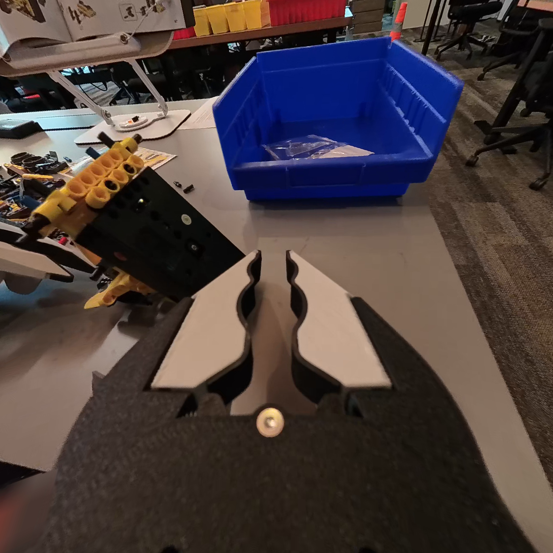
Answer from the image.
Depth of the stand at pixel (104, 48) from the viewer? (Unit: metres) No need to be exact. -> 0.36 m
Of the spot at (183, 33) and the blue bin at pixel (329, 176), which one is farther from the camera? -> The spot at (183, 33)
is the model at pixel (149, 236) further away than 0.1 m from cam
Write 1 for yes and 0 for no. -> 1
Estimate depth: the spot at (492, 67). (Unit: metres) No need to be exact. -> 2.64 m
